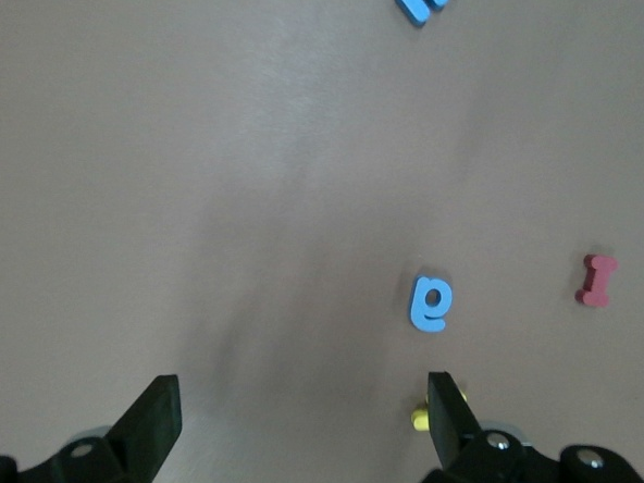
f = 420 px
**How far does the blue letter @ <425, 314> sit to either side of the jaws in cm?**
right: 6.8 cm

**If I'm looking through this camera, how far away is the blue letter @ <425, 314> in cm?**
25.5 cm

